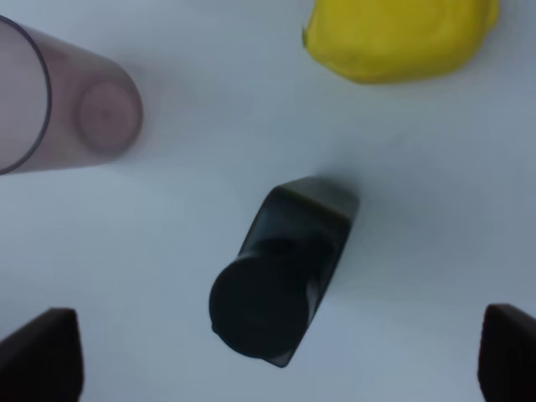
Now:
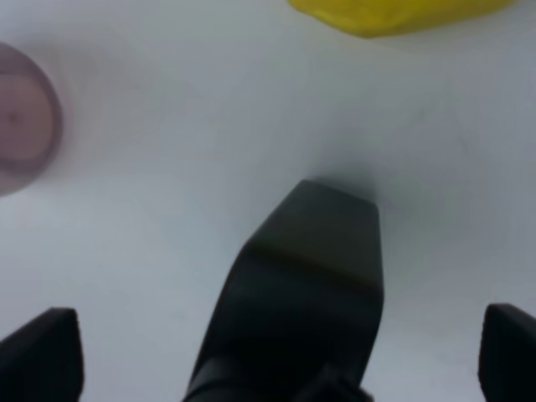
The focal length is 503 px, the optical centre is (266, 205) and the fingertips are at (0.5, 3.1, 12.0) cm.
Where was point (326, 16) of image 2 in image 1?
[333, 64]
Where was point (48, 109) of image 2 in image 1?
[132, 109]
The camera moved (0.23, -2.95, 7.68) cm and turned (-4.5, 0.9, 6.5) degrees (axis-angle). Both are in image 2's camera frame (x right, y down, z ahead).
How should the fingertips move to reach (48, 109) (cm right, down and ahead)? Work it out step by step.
Same point in image 1: (132, 109)
Lens distortion: small
Without the rotation = (132, 109) rotated by (4.5, -0.9, -6.5) degrees = (109, 84)
Shift in x = 109 - 48 = 61 px
Pixels from centre = 109 - 266 = -157 px
Depth = (focal length * move right - pixels from centre * move ahead) / shift = (503 * 0.23 - (-157) * 7.68) / 61 = (115.69 - (-1205.76)) / 61 = 1321.45 / 61 = 21.7 cm
Right of the camera = (x - centre x) * depth / focal length = (48 - 266) * 21.7 / 503 = -9.4 cm
Down from the camera = (y - centre y) * depth / focal length = (109 - 205) * 21.7 / 503 = -4.1 cm
Offset = (right, down, depth) - fingertips = (-9.4, -4.1, 21.7) - (0.5, 3.1, 12.0) = (-9.9, -7.2, 9.7) cm
Is that point where the fingertips would close? no
